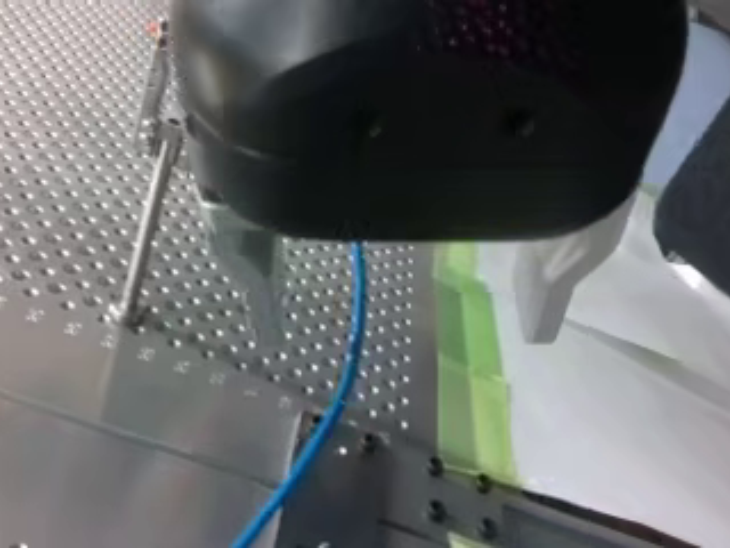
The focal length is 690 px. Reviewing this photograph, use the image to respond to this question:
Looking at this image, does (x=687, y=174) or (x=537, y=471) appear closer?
(x=537, y=471)

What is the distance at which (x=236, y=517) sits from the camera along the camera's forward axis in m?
0.316

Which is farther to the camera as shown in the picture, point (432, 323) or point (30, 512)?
point (432, 323)

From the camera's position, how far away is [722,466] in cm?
51.2

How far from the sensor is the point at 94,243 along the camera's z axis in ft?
1.394

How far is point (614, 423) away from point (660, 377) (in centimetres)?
10.9

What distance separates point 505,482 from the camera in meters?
0.403

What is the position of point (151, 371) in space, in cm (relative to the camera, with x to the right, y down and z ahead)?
(-11.3, 5.1, 36.4)

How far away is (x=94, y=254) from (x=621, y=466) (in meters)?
0.364

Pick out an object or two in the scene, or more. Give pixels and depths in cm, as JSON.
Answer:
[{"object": "upright post", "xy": [147, 222], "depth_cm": 35.2}]

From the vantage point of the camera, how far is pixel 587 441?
1.530 feet

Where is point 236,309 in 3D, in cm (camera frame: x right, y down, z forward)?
(-8.0, 2.2, 42.8)

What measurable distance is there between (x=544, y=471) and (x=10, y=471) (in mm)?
295

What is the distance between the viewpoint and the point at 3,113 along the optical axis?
0.495m

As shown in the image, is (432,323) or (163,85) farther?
(432,323)

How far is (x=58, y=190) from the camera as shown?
1.478 ft

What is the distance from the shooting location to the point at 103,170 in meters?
0.489

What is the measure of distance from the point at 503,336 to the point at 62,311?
12.18 inches
